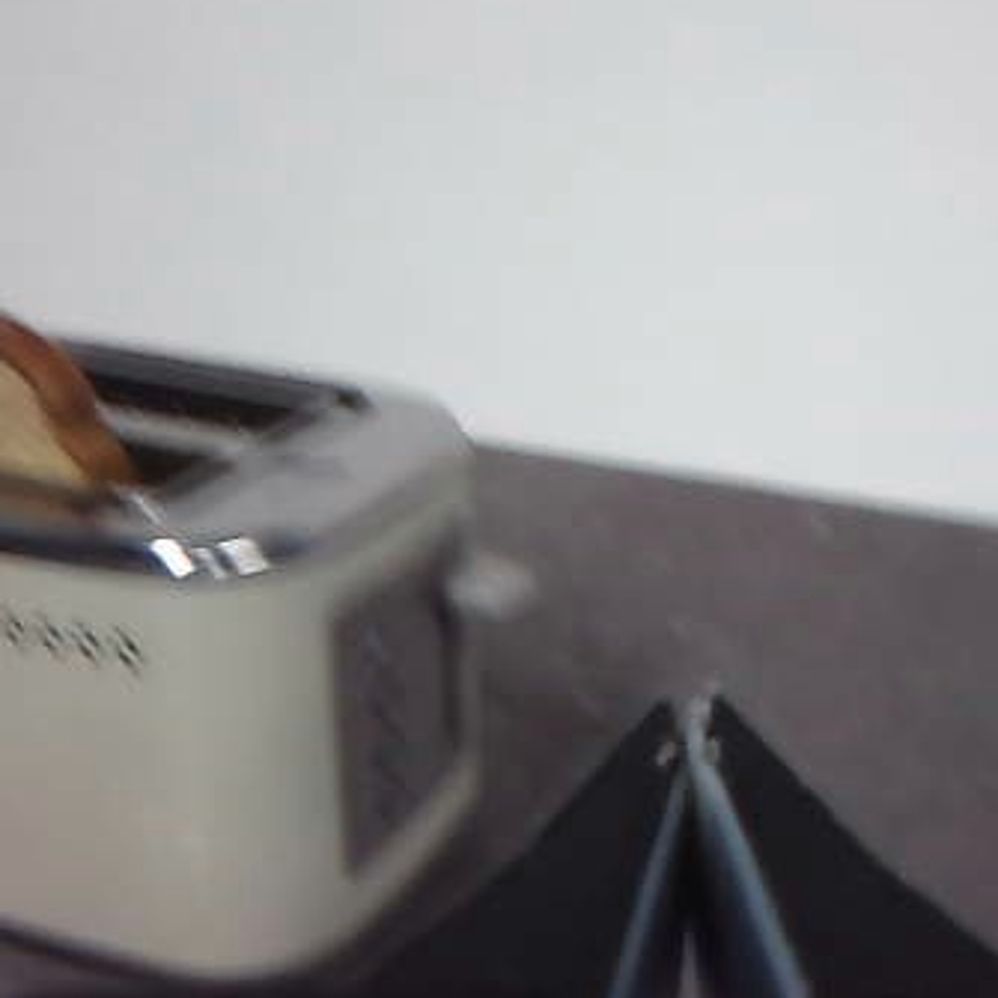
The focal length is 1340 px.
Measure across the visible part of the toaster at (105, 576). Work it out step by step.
True span ≈ 20.9 cm
Opposite edges: (43, 937), (144, 353)
Span in the image = sqrt((144 - 43)^2 + (937 - 353)^2) = 593 px
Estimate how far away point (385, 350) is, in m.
0.89
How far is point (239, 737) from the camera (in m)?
0.40
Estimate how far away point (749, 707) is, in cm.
62.4
